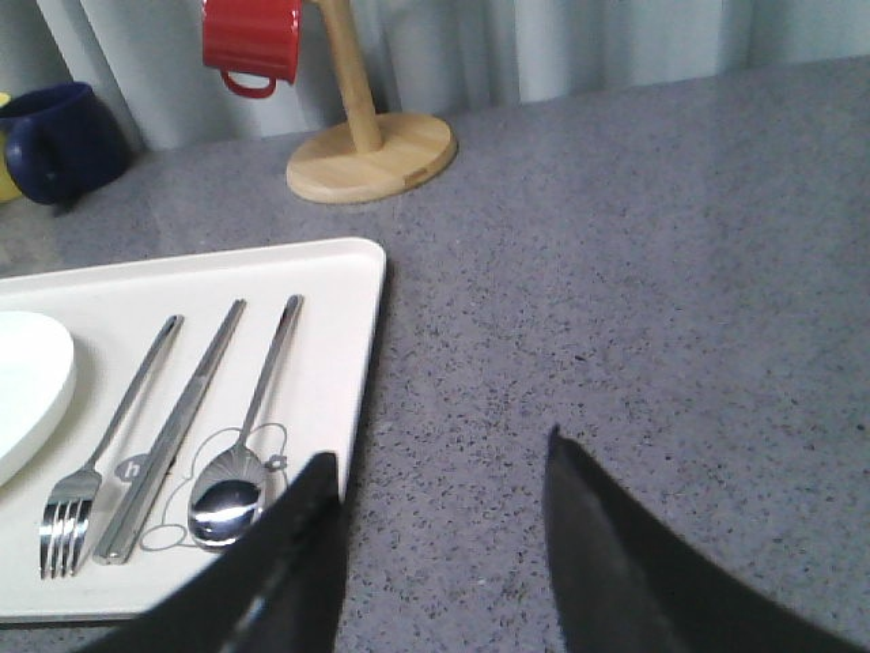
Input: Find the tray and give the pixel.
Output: (333, 347)
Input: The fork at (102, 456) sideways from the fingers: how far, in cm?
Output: left 17.7 centimetres
